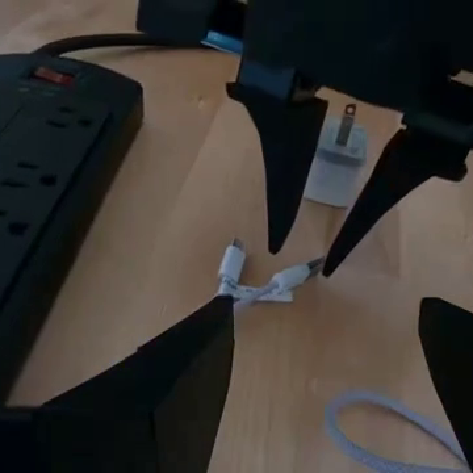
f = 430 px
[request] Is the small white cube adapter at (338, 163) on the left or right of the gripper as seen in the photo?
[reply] That's right.
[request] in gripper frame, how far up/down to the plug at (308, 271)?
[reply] You'd move 3.3 cm down.
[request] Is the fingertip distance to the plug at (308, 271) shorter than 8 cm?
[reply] no
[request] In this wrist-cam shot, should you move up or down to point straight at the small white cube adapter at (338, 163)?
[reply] Up in the wrist-cam view.
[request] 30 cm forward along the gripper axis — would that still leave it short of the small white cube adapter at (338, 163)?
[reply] no
